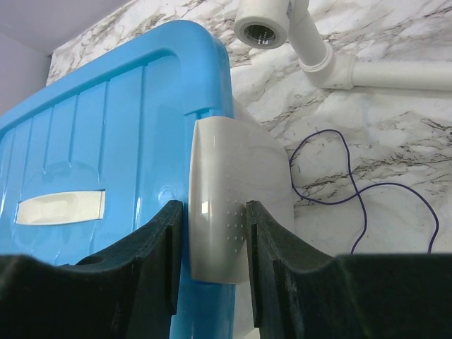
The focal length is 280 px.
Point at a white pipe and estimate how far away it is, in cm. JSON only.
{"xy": [432, 75], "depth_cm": 23.6}
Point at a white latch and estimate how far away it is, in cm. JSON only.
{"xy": [65, 207], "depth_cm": 21.2}
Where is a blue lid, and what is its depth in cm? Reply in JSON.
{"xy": [110, 127], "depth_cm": 20.0}
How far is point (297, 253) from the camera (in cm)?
7.8
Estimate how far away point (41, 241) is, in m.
0.225
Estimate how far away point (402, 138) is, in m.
0.258
